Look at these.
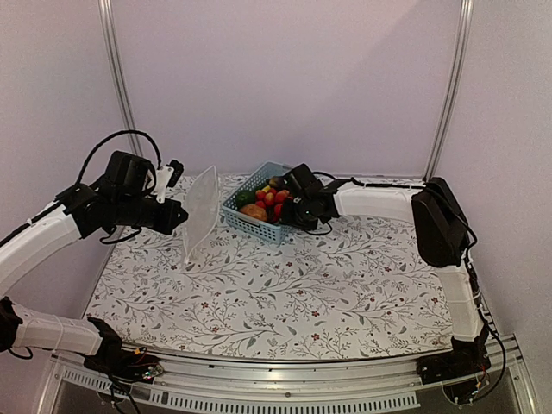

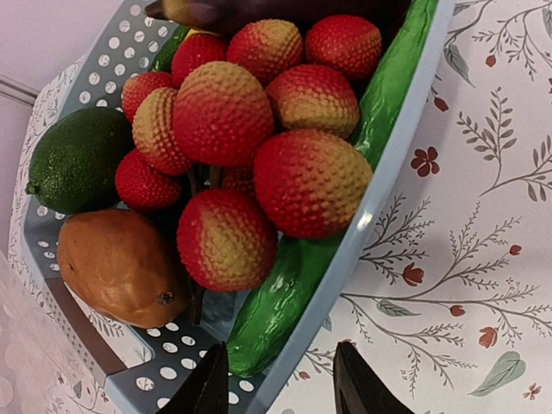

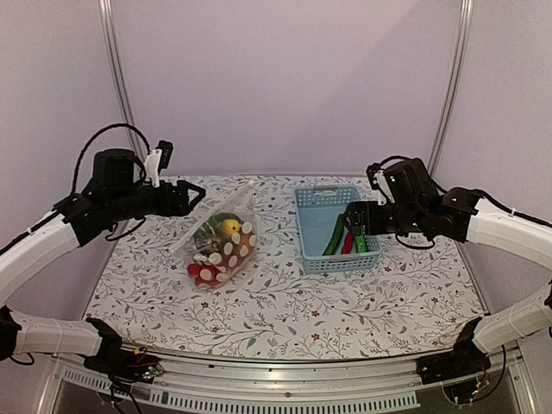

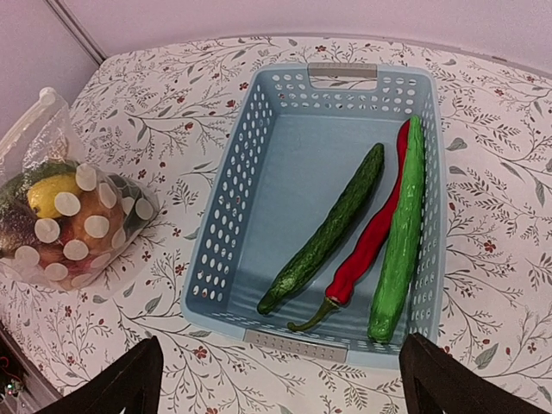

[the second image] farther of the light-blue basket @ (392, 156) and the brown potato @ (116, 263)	The brown potato
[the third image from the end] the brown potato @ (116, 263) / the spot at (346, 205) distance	10 cm
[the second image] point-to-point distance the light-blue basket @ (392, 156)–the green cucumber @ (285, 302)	8 cm
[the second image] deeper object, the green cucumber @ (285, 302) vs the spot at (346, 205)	The green cucumber @ (285, 302)
